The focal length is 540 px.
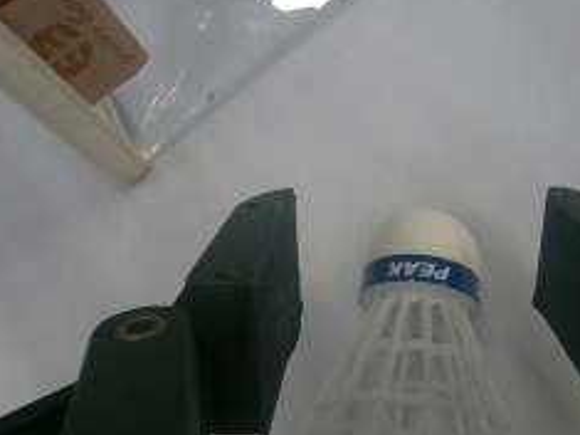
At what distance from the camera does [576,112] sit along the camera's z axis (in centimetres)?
12.4

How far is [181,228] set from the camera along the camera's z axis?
0.150 m

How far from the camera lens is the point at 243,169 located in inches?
5.86

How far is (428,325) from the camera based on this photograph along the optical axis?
9.3cm

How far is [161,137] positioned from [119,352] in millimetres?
97

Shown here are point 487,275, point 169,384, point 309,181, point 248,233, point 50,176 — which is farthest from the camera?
point 50,176

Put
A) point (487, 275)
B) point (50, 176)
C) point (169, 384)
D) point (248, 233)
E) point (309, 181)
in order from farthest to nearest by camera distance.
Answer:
point (50, 176) → point (309, 181) → point (487, 275) → point (248, 233) → point (169, 384)

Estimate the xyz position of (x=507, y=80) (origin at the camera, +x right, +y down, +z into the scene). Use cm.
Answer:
(5.6, -3.5, 13.2)

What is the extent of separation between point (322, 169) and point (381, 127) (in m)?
0.019

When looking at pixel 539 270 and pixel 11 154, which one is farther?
pixel 11 154

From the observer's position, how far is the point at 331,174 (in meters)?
0.140

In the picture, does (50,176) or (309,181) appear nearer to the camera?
(309,181)

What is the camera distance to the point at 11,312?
0.159 metres

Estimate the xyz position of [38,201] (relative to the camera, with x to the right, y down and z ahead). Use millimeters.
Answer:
(-70, -4, 166)

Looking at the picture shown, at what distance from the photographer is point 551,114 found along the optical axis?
12.6 centimetres

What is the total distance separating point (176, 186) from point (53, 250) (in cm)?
3.9

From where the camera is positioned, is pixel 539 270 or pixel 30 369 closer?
pixel 539 270

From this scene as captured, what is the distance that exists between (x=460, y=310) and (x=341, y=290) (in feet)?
0.122

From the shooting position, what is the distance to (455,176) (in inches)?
5.11

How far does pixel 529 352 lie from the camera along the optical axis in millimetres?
113

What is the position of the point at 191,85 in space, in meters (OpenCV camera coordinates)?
(-0.027, -0.037, 0.161)

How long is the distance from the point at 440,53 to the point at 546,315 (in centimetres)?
7.8

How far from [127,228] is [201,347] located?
0.276 feet
